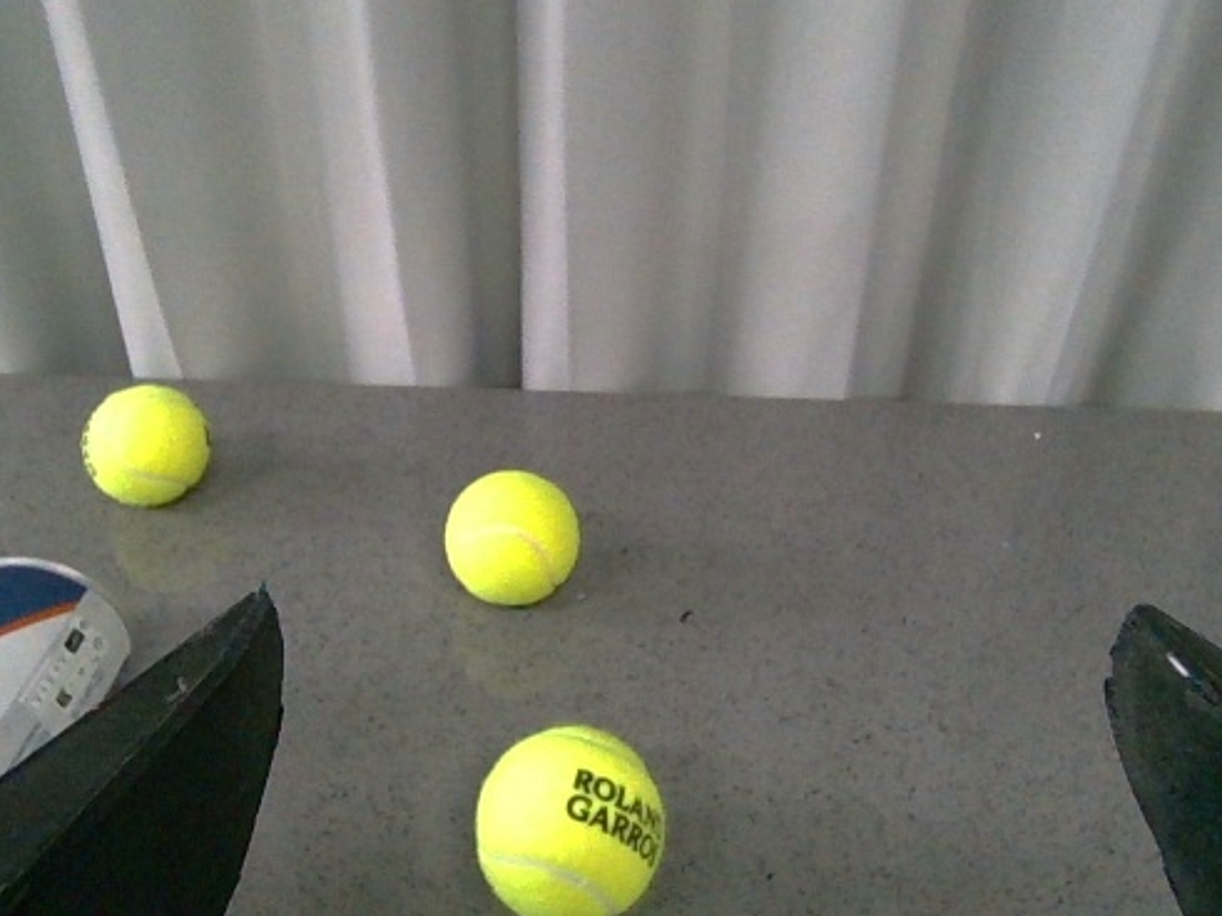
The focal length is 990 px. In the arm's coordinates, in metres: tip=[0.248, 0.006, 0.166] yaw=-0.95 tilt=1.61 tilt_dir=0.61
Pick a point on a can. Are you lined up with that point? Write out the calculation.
Can: at (26, 648)
Going straight down, the gripper lands: below the image
Offset right in the image ≈ -0.238 m
Offset up in the image ≈ 0.223 m
Image right, in the arm's axes = (cos(yaw), sin(yaw)) = (cos(-0.95), sin(-0.95)) = (0.582, -0.813)
Image up, in the arm's axes = (-sin(yaw), cos(yaw)) = (0.813, 0.582)
Move = offset right × image right + offset up × image up = -0.238 × (0.582, -0.813) + 0.223 × (0.813, 0.582) = (0.043, 0.323) m
New position = tip + move = (0.248, 0.006) + (0.043, 0.323) = (0.291, 0.329) m
Distance to move = √(0.043² + 0.323²) = 0.326 m
Lined up (within 0.02 m)? 0.326 ≥ 0.02, so no
